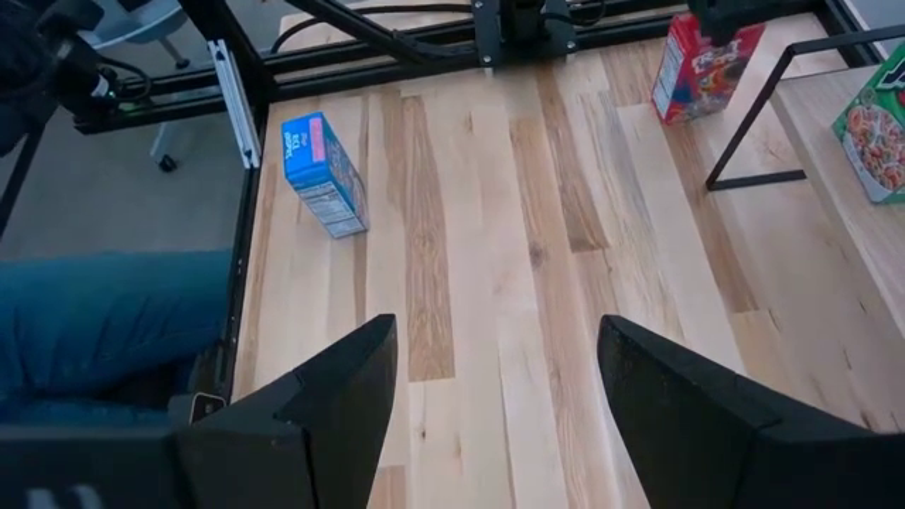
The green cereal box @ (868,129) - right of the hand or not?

yes

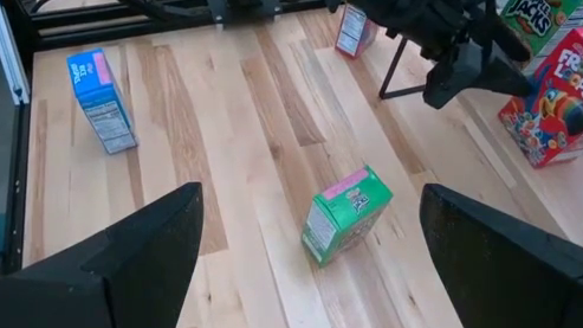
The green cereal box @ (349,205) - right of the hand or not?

yes

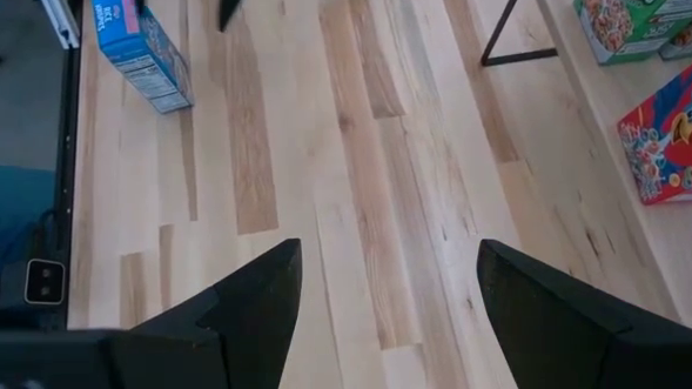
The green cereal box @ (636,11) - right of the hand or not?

yes

